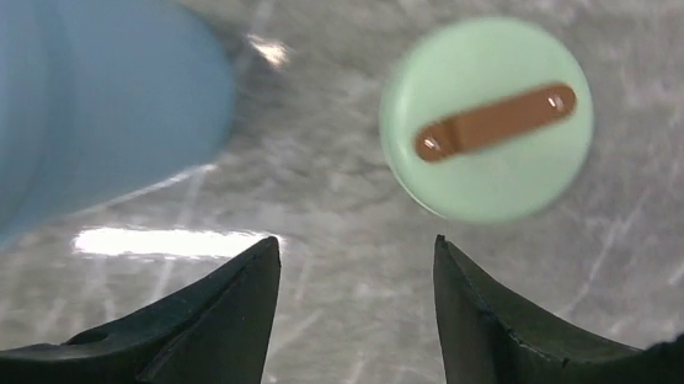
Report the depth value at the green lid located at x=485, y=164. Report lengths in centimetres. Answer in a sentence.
The distance from the camera to the green lid located at x=485, y=164 is 24.2 centimetres.
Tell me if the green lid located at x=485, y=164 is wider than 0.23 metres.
no
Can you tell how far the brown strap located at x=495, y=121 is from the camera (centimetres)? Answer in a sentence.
Seen from the camera, the brown strap located at x=495, y=121 lies at a depth of 22.8 centimetres.
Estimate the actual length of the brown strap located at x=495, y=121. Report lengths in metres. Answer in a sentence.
A ruler laid along the brown strap located at x=495, y=121 would read about 0.083 metres.
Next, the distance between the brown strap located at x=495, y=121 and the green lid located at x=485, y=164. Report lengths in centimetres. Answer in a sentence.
The brown strap located at x=495, y=121 and the green lid located at x=485, y=164 are 2.4 centimetres apart.
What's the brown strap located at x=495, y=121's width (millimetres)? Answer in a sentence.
The real width of the brown strap located at x=495, y=121 is roughly 19 millimetres.
